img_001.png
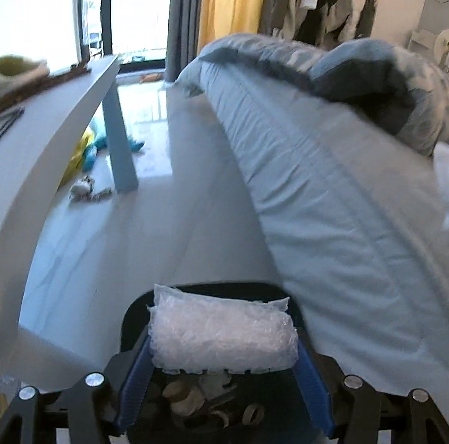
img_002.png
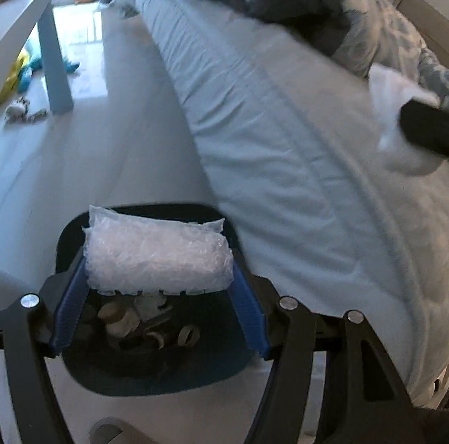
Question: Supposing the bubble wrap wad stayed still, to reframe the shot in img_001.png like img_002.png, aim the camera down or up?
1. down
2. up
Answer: 1

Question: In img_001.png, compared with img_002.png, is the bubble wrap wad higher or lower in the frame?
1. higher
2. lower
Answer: 2

